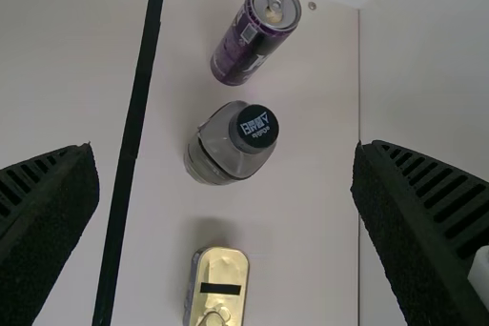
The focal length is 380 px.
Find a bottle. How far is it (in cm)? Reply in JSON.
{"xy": [233, 142], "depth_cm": 31.9}
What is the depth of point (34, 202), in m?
0.081
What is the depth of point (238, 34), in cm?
39.1
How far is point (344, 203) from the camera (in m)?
0.511
